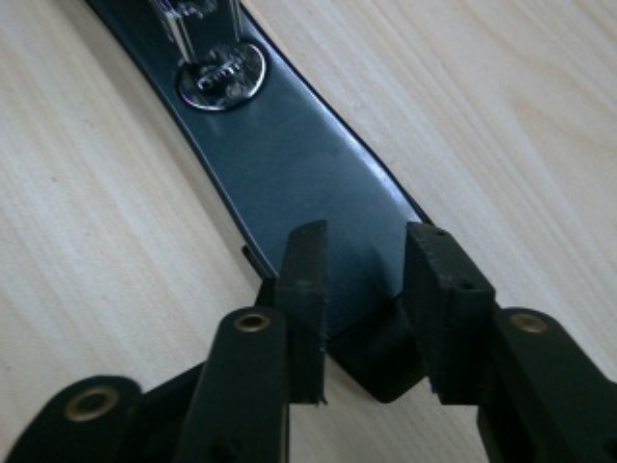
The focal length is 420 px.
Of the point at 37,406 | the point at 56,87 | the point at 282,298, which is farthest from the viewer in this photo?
the point at 56,87

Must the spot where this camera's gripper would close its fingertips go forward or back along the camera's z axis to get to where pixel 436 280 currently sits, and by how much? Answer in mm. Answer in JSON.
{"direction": "back", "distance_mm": 36}

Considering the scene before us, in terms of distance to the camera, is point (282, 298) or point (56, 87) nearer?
point (282, 298)

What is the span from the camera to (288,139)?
0.128 m

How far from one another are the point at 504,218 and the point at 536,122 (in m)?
0.039

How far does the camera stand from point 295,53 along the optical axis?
0.148 m

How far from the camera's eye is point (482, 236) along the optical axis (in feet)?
0.443

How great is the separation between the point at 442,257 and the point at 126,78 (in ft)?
0.398

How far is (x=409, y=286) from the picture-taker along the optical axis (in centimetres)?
9.3

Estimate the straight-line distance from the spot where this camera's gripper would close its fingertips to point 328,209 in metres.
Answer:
0.018

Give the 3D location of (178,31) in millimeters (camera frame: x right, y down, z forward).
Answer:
(-34, -52, 110)

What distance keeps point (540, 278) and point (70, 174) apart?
155 mm

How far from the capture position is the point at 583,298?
131 mm

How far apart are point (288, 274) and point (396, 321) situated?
0.038 m

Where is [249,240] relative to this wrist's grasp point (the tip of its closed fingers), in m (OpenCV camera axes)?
(-0.030, -0.006, 0.000)

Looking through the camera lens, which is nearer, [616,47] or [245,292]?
[245,292]

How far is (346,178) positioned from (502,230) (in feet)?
0.184

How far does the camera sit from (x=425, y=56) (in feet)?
0.488

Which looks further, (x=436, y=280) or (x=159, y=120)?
(x=159, y=120)

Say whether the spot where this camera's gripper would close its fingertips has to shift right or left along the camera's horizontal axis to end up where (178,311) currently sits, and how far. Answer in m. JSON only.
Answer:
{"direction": "left", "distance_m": 0.054}

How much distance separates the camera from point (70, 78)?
0.469 feet

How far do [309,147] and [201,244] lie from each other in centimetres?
4.5

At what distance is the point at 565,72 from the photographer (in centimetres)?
14.9

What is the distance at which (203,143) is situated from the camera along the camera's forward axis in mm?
126

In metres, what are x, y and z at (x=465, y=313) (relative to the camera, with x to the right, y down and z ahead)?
(0.028, 0.014, 0.072)

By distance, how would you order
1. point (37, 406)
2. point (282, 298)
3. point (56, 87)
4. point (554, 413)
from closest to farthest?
point (554, 413) < point (282, 298) < point (37, 406) < point (56, 87)

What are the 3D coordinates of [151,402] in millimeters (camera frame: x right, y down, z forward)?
(-23, 25, 62)
